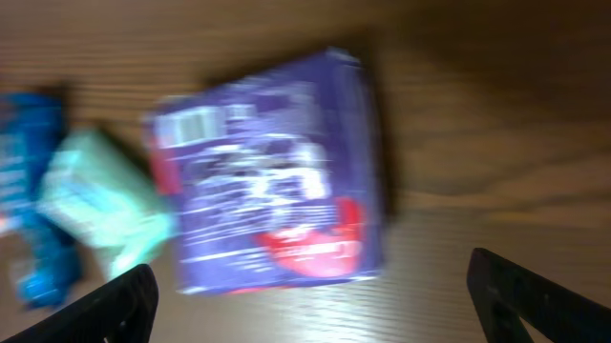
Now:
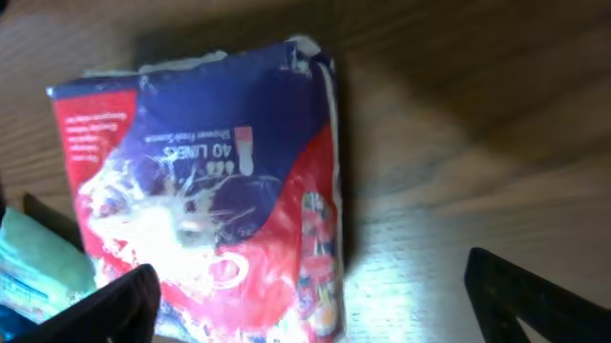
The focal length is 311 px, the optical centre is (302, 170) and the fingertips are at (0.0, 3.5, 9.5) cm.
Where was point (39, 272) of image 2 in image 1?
[105, 188]
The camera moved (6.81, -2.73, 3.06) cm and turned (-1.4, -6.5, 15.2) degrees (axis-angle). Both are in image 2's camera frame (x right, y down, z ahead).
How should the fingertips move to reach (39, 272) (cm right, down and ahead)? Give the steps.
In image 1: (105, 188)
Lens distortion: small
Without the rotation = (105, 188) rotated by (1.4, 6.5, -15.2) degrees = (161, 223)
Disparity in x = 161 - 39 = 122 px
Pixels from centre = 161 - 302 = -141 px
Depth = (focal length * move right - pixels from centre * move ahead) / disparity = (311 * 6.81 - (-141) * 3.06) / 122 = (2117.91 - (-431.46)) / 122 = 2549.37 / 122 = 20.9 cm
Right of the camera: about -17.9 cm
Down from the camera: about 7.0 cm
From the fingertips = (right, down, depth) - fingertips = (-17.9, 7.0, 20.9) - (0.0, 3.5, 9.5) = (-17.9, 3.5, 11.4) cm
If I closed now, would that point be between the fingertips? no
